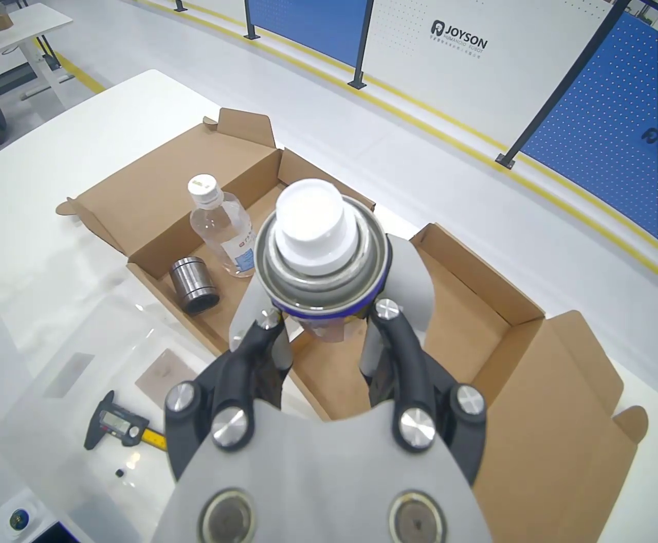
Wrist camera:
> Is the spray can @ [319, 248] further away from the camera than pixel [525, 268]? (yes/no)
no
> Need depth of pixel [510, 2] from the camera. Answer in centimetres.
124.0 centimetres
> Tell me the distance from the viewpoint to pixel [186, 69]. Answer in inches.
86.5 inches
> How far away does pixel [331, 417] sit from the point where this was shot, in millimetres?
318 millimetres
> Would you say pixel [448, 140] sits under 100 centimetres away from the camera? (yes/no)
no
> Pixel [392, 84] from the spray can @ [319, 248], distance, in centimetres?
251.3 centimetres
